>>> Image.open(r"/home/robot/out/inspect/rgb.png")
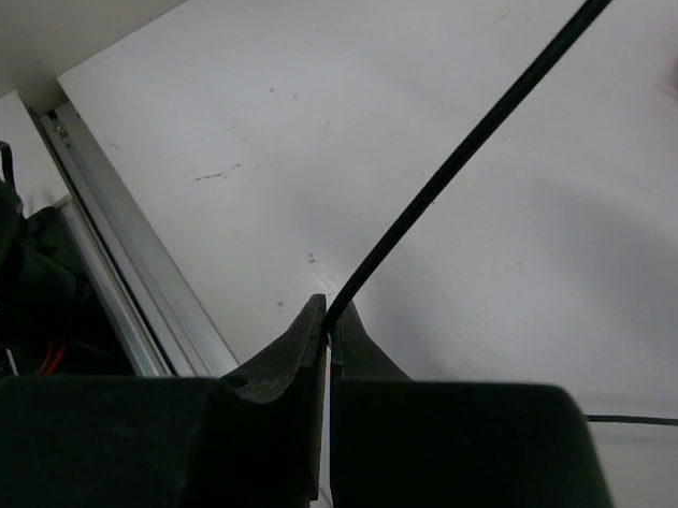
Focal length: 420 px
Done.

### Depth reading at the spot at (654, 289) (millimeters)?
255 mm.

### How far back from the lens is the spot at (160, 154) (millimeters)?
387 mm.

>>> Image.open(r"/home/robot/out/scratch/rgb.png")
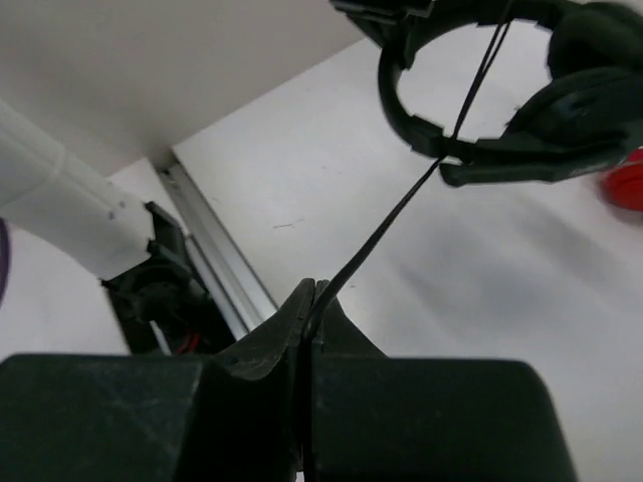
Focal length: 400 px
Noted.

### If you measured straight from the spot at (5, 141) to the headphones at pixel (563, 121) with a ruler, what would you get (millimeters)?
335 mm.

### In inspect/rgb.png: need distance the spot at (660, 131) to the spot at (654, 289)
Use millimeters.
134 mm.

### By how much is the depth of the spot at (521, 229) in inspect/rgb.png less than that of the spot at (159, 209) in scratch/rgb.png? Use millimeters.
84 mm.

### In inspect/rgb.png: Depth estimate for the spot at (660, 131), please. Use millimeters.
308 mm.

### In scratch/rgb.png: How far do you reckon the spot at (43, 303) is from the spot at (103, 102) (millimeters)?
280 mm.

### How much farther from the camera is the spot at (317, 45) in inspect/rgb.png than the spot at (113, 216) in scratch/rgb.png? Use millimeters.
119 mm.

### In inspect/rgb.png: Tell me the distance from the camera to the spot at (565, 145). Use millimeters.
316 mm.

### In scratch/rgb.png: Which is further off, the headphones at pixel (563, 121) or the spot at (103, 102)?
The spot at (103, 102).

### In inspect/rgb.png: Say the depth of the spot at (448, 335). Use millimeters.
265 mm.

